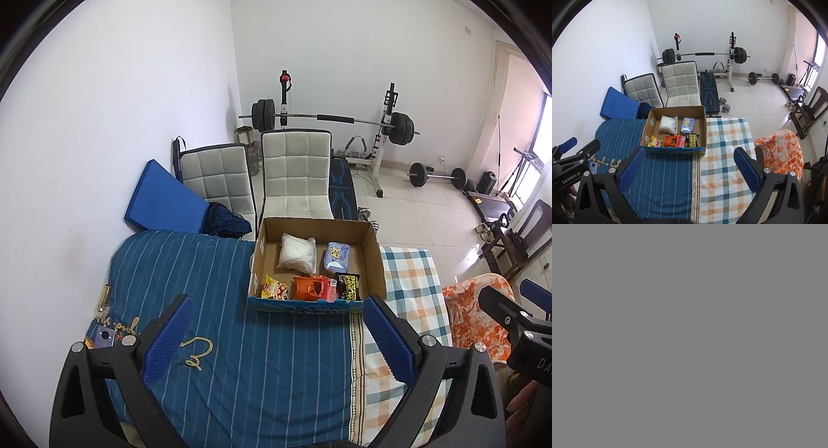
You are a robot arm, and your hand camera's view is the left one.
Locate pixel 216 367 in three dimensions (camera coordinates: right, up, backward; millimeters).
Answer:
(-156, -336, -438)

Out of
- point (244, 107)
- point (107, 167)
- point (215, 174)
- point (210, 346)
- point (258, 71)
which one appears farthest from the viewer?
point (244, 107)

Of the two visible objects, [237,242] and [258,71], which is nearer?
[237,242]

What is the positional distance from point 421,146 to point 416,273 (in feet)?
7.137

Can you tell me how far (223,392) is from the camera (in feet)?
1.289

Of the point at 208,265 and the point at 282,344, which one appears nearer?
the point at 282,344

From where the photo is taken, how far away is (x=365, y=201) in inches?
73.33

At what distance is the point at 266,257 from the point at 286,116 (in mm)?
1523

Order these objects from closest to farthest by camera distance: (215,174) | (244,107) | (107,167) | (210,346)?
(210,346) < (107,167) < (215,174) < (244,107)

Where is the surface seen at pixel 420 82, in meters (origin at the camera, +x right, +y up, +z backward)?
(1.467, 1.566, -1.373)

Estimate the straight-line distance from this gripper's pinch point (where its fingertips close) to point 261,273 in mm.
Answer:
486

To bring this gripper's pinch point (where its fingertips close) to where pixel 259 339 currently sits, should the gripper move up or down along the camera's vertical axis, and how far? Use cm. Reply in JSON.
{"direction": "down", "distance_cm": 23.6}

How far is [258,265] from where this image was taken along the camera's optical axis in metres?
0.567

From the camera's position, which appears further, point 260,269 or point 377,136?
point 377,136

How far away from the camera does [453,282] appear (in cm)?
125.3

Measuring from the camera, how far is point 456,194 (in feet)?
6.499

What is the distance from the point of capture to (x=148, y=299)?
21.02 inches

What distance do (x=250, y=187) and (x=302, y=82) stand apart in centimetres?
139.1

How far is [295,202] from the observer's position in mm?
1254

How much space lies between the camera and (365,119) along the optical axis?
185.3 centimetres

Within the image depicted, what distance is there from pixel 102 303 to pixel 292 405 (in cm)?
65.6

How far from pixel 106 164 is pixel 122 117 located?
195 mm

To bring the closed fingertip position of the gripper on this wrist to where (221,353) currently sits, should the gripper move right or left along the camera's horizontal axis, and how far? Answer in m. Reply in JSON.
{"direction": "left", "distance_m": 0.145}

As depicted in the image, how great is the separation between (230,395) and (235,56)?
2.384 m

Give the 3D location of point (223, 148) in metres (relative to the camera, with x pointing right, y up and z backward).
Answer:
(-0.271, 0.418, -0.958)

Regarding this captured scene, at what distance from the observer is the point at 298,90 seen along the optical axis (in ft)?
5.626

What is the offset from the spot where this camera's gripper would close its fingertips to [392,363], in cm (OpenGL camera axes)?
(5.3, -2.5, 5.7)
